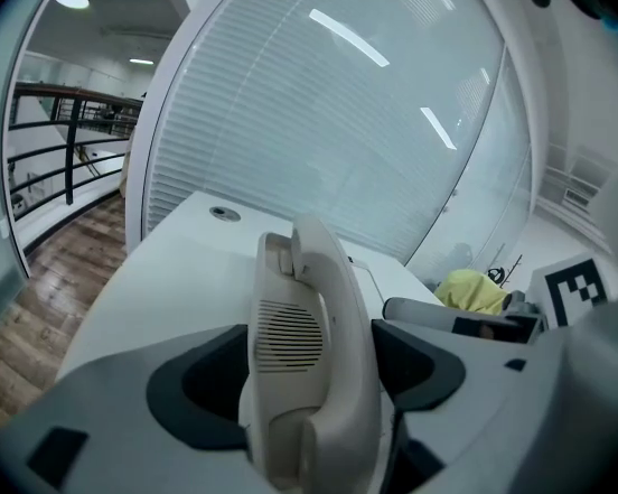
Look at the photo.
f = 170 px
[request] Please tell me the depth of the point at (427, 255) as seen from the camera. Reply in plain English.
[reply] The camera is 81.2 cm from the point at (427, 255).
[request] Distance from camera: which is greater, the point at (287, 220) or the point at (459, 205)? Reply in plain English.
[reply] Looks like the point at (459, 205).
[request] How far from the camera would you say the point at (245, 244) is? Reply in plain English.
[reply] Looks like 27.4 cm.
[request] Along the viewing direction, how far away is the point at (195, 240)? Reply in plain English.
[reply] That's 21.9 cm.
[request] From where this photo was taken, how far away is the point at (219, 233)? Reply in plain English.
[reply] 26.4 cm from the camera.
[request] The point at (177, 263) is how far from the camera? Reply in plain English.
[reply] Around 16.9 cm.
